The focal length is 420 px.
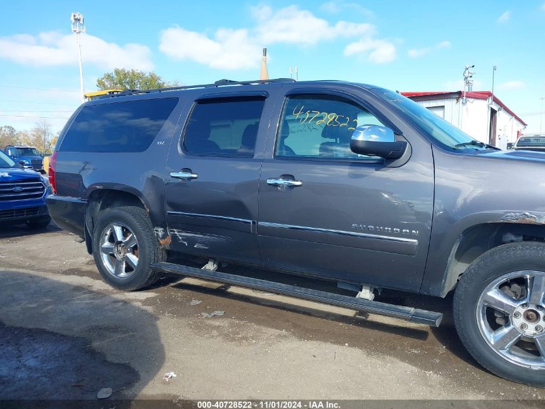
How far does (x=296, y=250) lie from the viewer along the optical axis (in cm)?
347

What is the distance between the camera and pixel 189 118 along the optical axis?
4.19 m

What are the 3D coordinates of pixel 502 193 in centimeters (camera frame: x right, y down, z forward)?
(149, -7, 272)

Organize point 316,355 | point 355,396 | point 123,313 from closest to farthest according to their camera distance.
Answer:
point 355,396
point 316,355
point 123,313

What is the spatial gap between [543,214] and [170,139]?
321 centimetres

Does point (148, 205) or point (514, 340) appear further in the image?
point (148, 205)

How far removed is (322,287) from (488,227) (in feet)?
6.72

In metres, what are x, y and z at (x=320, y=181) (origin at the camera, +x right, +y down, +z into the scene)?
(0.37, -0.18, 3.28)

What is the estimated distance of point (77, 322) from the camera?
12.5ft

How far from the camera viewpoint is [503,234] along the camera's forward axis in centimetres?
296

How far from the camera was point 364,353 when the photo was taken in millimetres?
3199

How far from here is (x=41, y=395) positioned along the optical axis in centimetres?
268

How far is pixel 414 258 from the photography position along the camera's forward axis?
9.86 ft

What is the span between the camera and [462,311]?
2.89 meters

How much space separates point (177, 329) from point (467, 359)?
7.68 feet

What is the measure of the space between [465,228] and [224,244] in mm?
2052

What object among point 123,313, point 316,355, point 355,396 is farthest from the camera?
point 123,313

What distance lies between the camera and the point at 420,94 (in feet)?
61.0

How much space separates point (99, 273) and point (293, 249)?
2967 mm

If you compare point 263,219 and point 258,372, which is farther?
point 263,219

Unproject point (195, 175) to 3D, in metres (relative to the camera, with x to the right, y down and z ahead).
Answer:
(-0.72, -0.27, 3.90)

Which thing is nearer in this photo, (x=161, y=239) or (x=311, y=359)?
(x=311, y=359)

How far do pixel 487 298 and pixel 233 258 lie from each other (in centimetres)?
211
